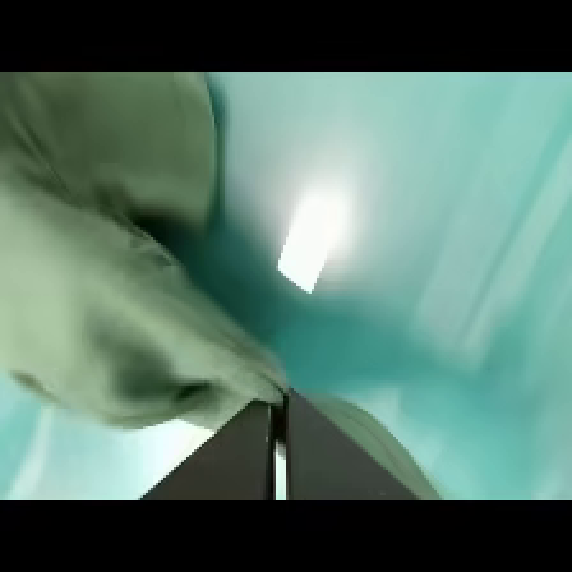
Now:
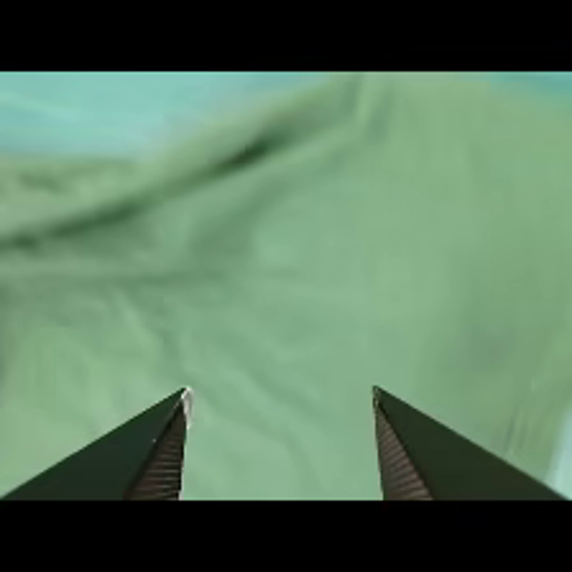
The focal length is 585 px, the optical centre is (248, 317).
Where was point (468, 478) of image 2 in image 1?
on the gripper
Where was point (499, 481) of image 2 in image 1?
on the gripper
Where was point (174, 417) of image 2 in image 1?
on the gripper
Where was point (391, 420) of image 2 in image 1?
on the gripper
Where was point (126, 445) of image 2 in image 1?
on the gripper
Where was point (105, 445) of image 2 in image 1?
on the gripper
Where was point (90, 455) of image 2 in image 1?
on the gripper
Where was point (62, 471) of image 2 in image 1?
on the gripper
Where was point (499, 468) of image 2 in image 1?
on the gripper
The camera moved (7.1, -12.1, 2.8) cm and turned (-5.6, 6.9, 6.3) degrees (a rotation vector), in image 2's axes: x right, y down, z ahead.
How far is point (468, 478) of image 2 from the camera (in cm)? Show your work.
Same point in image 1: it moves with the camera, so can't triangulate
Estimated depth ≈ 11.7 cm
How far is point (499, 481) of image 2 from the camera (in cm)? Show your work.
Same point in image 1: it moves with the camera, so can't triangulate
Estimated depth ≈ 11.4 cm
